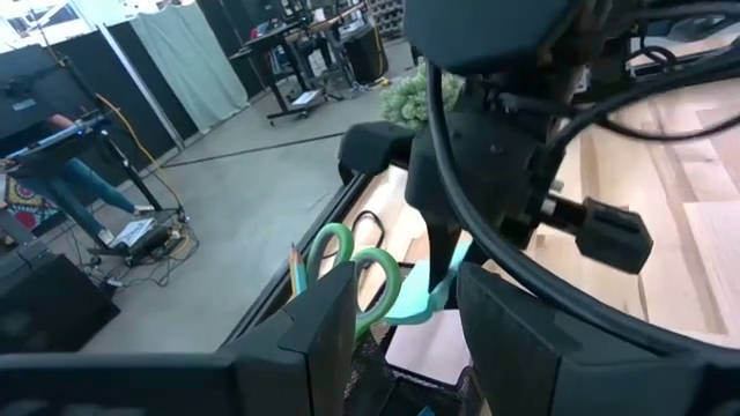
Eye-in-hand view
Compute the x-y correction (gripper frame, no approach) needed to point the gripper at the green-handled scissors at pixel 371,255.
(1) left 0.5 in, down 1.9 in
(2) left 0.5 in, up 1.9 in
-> 1
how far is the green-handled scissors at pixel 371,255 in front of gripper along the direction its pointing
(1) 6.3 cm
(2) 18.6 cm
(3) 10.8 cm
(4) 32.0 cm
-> 3
